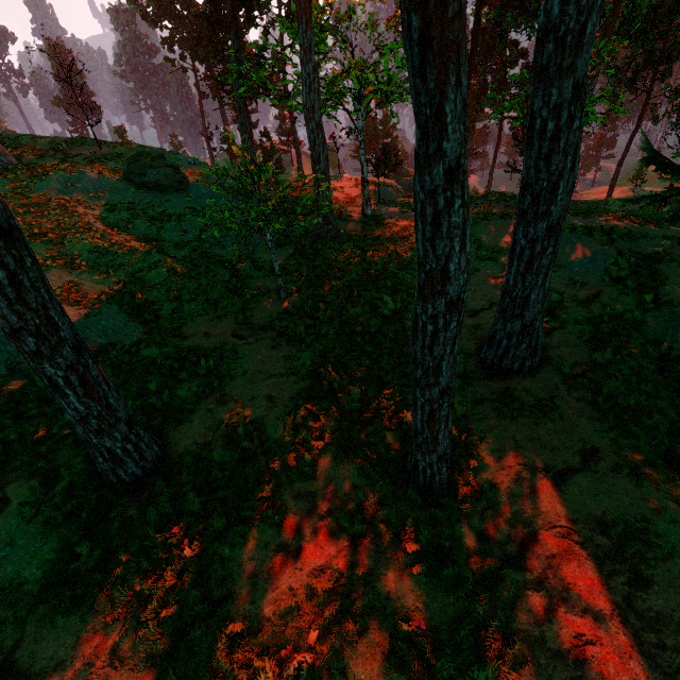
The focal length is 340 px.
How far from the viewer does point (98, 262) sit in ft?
43.0

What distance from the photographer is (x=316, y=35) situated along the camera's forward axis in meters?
20.1

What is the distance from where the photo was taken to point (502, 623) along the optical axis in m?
4.25

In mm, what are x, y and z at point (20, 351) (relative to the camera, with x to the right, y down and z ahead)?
(-4538, 159, 4832)

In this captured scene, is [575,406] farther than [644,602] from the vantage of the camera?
Yes

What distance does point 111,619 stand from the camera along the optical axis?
4793mm

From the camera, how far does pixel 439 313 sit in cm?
403

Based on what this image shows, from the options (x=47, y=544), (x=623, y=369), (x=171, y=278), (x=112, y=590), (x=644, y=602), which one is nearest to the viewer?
(x=644, y=602)

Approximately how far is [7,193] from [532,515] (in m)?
22.8

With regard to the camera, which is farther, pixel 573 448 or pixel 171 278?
pixel 171 278

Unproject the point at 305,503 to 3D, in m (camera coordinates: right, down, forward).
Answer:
(-0.61, 2.87, 5.99)

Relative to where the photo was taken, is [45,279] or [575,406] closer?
[45,279]

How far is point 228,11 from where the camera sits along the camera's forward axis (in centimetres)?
2256

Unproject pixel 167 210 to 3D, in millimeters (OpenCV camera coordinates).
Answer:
(-8887, -6645, 17500)

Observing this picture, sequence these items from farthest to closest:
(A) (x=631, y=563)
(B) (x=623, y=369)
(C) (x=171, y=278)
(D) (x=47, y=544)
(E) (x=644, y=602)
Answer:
1. (C) (x=171, y=278)
2. (B) (x=623, y=369)
3. (D) (x=47, y=544)
4. (A) (x=631, y=563)
5. (E) (x=644, y=602)

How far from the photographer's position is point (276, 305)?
1290 centimetres

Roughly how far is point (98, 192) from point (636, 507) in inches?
914

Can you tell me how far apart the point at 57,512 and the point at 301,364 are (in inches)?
226

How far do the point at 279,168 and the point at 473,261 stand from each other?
109 feet

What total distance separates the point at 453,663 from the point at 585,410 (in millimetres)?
5098

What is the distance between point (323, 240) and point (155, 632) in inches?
675

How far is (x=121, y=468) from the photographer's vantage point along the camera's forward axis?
6383 millimetres

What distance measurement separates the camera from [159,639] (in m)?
4.57
